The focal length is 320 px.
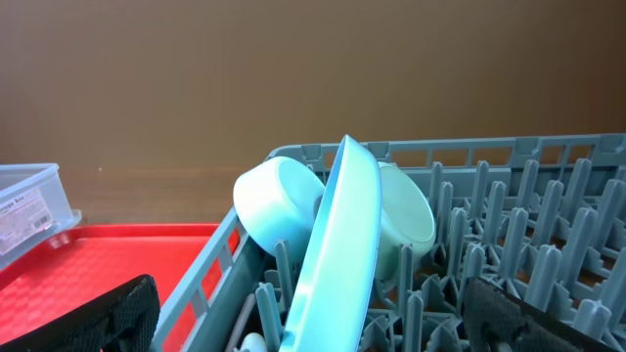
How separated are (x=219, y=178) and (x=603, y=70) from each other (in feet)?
2.309

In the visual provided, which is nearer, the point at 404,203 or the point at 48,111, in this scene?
the point at 404,203

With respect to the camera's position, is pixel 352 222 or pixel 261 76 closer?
pixel 352 222

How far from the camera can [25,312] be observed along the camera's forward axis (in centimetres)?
35.2

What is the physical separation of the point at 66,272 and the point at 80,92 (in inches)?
16.82

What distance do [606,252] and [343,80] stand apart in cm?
43.9

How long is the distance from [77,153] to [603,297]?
922mm

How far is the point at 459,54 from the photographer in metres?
0.540

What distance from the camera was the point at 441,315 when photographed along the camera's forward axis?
0.944 feet

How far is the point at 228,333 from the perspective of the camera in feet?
0.911

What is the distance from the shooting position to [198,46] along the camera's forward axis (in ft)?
1.945

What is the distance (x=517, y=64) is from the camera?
1.755ft

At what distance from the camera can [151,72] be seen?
62.6 cm

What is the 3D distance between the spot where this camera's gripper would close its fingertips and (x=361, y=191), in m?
0.051

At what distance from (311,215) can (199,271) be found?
11.9 centimetres

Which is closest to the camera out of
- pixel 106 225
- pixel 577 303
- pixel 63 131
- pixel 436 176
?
pixel 577 303

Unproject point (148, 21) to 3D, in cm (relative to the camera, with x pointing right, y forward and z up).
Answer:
(-30.1, 58.5, 28.7)

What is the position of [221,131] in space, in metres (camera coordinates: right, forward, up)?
(-0.183, 0.657, 0.090)

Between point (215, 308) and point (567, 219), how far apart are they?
42.3 cm

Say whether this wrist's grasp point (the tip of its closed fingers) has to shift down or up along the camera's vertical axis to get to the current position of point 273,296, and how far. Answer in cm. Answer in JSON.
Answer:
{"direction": "down", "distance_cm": 5.7}

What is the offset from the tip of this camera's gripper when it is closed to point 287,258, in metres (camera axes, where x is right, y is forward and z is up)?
(-0.020, 0.188, -0.040)

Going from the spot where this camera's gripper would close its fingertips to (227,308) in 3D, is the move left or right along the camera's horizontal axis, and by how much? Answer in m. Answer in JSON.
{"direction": "left", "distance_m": 0.073}

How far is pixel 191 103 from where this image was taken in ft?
2.102

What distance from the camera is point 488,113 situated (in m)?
0.574

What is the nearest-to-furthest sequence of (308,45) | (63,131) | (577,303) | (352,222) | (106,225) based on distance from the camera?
1. (352,222)
2. (577,303)
3. (106,225)
4. (308,45)
5. (63,131)

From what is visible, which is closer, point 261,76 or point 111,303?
point 111,303

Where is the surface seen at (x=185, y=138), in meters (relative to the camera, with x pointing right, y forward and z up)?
(-0.266, 0.675, 0.078)
